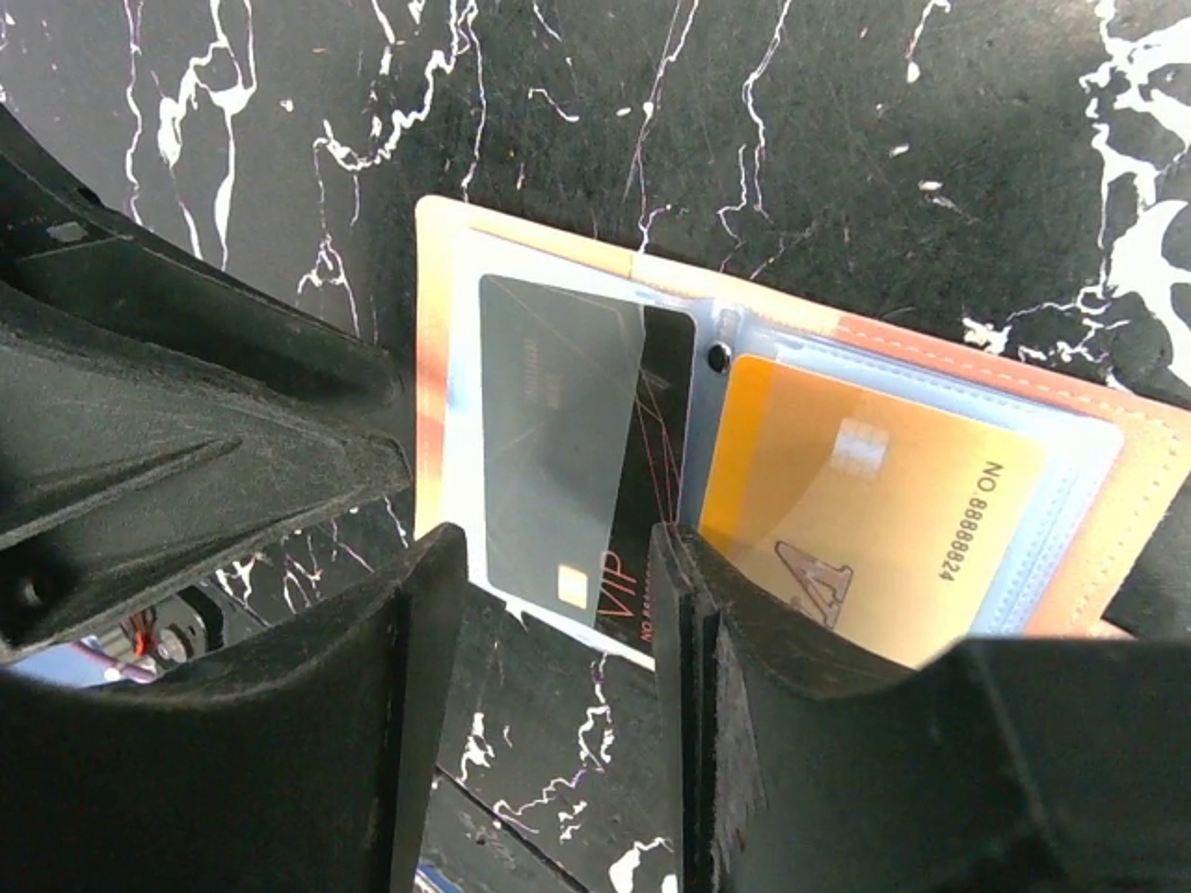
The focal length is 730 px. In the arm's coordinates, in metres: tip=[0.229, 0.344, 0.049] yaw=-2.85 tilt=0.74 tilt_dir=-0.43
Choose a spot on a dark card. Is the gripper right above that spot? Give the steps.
Dark card: pixel (585, 371)
Where the gripper would land: (635, 479)
Offset right in the image ≈ -0.014 m
Offset up in the image ≈ 0.024 m
Image right, in the arm's axes = (cos(yaw), sin(yaw)) = (cos(-2.85), sin(-2.85)) = (-0.958, -0.287)
Image up, in the arm's axes = (-sin(yaw), cos(yaw)) = (0.287, -0.958)
Move = offset right × image right + offset up × image up = -0.014 × (-0.958, -0.287) + 0.024 × (0.287, -0.958) = (0.020, -0.019) m
Goal = tip + move = (0.229, 0.344) + (0.020, -0.019) = (0.249, 0.325) m
Distance to move = √(0.020² + (-0.019)²) = 0.028 m
Lined up (within 0.02 m)? 0.028 ≥ 0.02, so no
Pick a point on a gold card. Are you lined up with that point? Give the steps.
Gold card: pixel (866, 503)
Where the gripper would land: (635, 479)
Offset right in the image ≈ 0.052 m
Offset up in the image ≈ 0.009 m, ignoring height (the point only appears below the landing spot because of the viewpoint)
Image right, in the arm's axes = (cos(yaw), sin(yaw)) = (cos(-2.85), sin(-2.85)) = (-0.958, -0.287)
Image up, in the arm's axes = (-sin(yaw), cos(yaw)) = (0.287, -0.958)
Move = offset right × image right + offset up × image up = 0.052 × (-0.958, -0.287) + 0.009 × (0.287, -0.958) = (-0.047, -0.024) m
Goal = tip + move = (0.229, 0.344) + (-0.047, -0.024) = (0.182, 0.320) m
Distance to move = √((-0.047)² + (-0.024)²) = 0.053 m
Lined up (within 0.02 m)? 0.053 ≥ 0.02, so no
